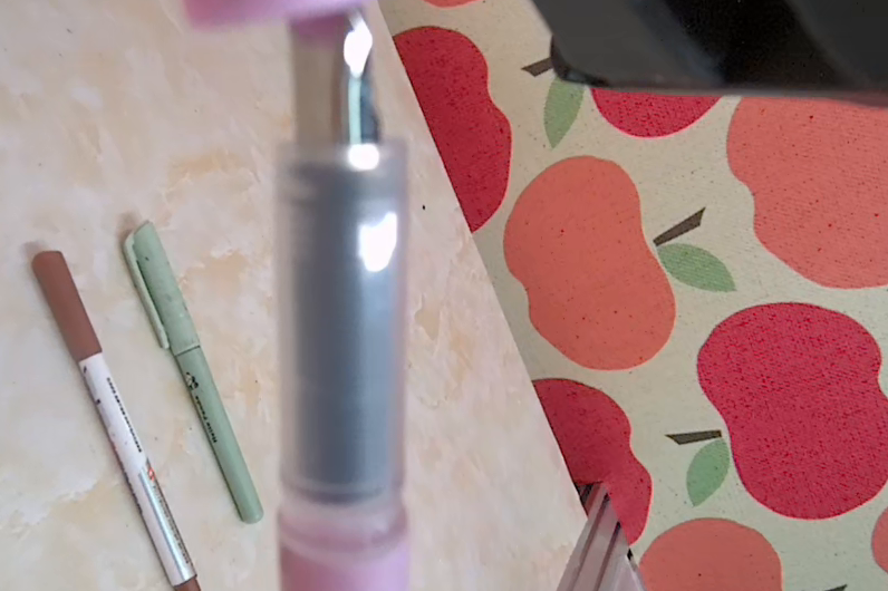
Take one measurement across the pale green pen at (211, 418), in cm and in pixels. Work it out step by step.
True size ≈ 13.6 cm
Edges: (134, 229), (254, 521)
Apparent size = √((254 - 134)² + (521 - 229)²) = 316 px
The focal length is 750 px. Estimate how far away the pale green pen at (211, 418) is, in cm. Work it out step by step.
Depth = focal length · true size / apparent size = 750 · 13.6 / 316 = 32.3 cm
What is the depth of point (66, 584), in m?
0.273
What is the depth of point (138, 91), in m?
0.376
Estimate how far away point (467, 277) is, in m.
0.630
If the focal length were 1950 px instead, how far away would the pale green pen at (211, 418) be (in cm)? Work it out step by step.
Depth = focal length · true size / apparent size = 1950 · 13.6 / 316 = 83.9 cm
